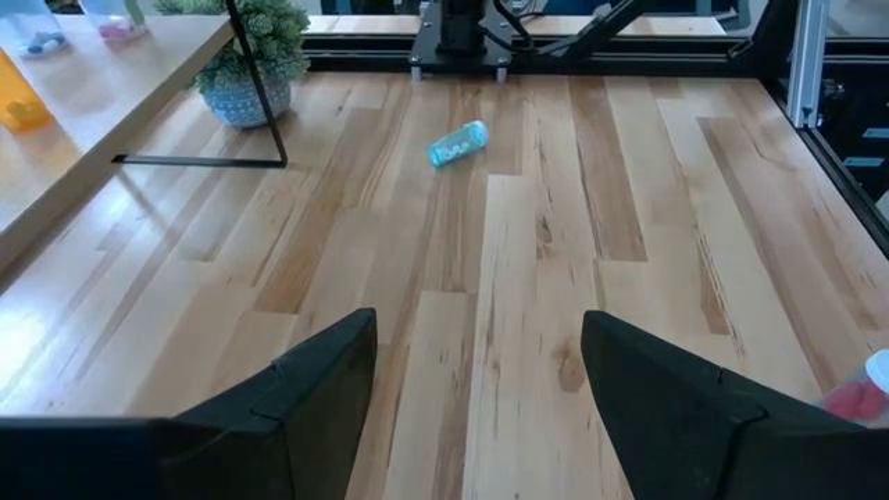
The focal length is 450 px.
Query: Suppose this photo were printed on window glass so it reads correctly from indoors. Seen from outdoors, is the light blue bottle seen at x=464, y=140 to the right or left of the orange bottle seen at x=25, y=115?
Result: left
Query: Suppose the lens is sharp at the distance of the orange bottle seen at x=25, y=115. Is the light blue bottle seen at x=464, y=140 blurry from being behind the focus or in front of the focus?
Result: behind the focus
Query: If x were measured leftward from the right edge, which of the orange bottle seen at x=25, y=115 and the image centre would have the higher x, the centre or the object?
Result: the object
